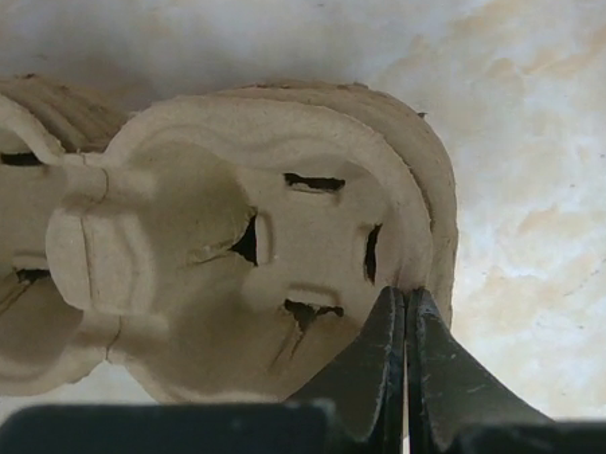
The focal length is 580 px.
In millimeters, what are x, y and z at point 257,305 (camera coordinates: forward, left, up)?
(216, 16, -28)

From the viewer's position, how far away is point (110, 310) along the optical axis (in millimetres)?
192

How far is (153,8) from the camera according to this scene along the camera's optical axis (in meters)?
0.25

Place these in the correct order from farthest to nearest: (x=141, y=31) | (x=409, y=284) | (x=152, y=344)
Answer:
(x=141, y=31)
(x=152, y=344)
(x=409, y=284)

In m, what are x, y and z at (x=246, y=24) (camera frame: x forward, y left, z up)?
(0.248, 0.022, 0.084)

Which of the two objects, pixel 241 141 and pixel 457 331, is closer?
pixel 241 141

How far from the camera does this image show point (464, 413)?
0.241 feet

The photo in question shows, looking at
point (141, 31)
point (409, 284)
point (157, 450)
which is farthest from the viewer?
point (141, 31)

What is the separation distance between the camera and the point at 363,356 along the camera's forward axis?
0.324ft

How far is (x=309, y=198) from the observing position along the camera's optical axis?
0.20 m

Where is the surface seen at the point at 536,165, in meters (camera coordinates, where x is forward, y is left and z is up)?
(0.245, -0.103, 0.027)

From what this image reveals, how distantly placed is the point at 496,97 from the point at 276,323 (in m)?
0.13

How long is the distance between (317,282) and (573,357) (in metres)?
0.15

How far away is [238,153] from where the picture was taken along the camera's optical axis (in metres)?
0.17

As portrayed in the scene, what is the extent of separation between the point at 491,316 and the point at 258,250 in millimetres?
124

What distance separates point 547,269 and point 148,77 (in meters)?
0.20

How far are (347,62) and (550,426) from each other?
0.23m

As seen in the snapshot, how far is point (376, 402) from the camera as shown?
79 millimetres

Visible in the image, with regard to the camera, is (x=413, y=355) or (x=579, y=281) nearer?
(x=413, y=355)

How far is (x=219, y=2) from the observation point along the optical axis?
24.7 cm

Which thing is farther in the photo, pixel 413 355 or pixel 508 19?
pixel 508 19

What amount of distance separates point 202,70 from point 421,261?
6.00 inches

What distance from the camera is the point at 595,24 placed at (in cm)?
22.4
